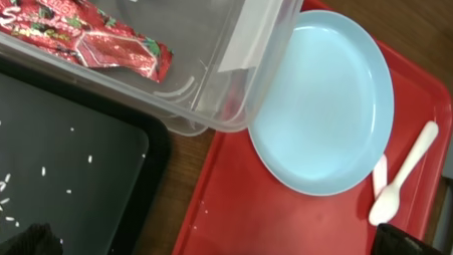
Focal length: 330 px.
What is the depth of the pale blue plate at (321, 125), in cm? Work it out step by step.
True size ≈ 18.0 cm
Opposite edges: (295, 189), (364, 31)
Apparent size = sqrt((364 - 295)^2 + (189 - 31)^2) = 172 px
Distance from the camera = focal length * true size / apparent size = 330 * 18.0 / 172 = 34.5 cm
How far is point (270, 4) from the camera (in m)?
0.235
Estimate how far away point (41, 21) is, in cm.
23.7
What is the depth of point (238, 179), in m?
0.311
